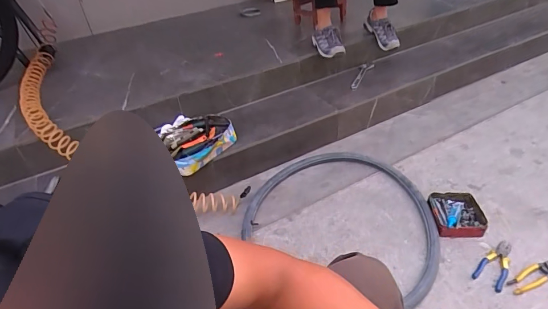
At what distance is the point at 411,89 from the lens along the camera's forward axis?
1.674 metres

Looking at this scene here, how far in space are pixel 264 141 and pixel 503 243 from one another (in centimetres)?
89.4

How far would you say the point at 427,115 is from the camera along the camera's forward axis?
5.630ft

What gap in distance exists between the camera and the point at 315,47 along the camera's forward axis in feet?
5.813

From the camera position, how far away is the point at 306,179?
1.459 metres

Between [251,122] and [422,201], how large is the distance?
0.742 meters

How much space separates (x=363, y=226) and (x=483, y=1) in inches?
59.05

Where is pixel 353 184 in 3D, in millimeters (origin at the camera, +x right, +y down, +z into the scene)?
(306, 115, 1386)

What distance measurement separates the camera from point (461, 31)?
195.1 centimetres

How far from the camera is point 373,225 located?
48.38 inches

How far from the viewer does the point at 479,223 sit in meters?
1.165

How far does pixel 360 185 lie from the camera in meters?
1.381

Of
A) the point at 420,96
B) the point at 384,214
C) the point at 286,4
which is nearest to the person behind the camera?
the point at 384,214

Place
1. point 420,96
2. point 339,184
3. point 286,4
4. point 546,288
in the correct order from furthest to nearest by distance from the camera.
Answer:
point 286,4 > point 420,96 > point 339,184 > point 546,288

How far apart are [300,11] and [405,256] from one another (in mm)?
1383

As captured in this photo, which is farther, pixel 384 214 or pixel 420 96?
pixel 420 96

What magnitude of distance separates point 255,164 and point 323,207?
0.354 m

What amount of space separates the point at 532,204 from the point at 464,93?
77.0 cm

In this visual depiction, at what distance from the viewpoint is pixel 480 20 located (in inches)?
76.39

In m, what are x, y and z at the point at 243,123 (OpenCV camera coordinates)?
(-0.131, -0.131, 1.544)

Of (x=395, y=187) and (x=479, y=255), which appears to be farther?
(x=395, y=187)

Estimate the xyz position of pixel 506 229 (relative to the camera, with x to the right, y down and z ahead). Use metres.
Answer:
(0.751, 0.243, 1.164)

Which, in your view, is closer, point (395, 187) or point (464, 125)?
point (395, 187)
